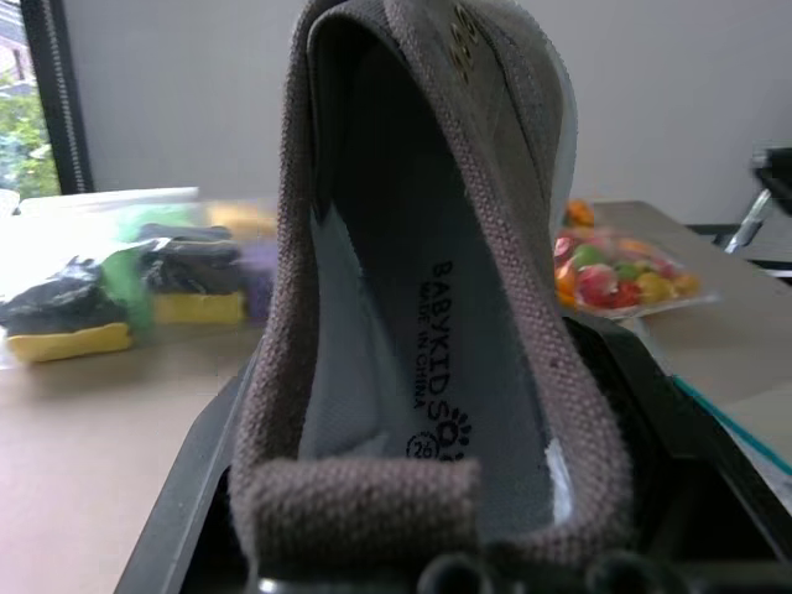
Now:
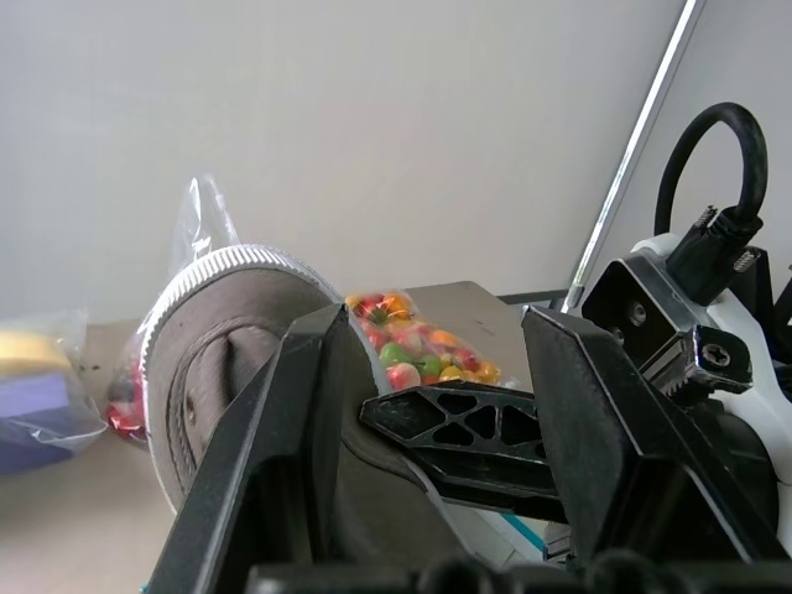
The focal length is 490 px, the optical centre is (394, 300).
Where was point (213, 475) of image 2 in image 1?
on the gripper
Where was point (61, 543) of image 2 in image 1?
hidden
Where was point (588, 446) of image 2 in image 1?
on the gripper
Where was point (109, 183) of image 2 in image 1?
hidden
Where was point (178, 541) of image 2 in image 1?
on the gripper
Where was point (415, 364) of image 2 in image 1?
[610, 266]
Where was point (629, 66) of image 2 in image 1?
out of view
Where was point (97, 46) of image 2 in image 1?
out of view
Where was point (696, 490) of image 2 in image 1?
on the gripper
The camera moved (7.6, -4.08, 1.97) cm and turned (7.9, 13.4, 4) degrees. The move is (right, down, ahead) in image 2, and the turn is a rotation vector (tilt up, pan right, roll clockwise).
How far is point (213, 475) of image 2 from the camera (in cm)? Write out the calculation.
In image 1: it moves with the camera, so can't triangulate
Depth ≈ 6.3 cm
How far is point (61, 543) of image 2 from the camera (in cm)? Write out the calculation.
In image 1: hidden, so can't triangulate
Depth ≈ 30.6 cm
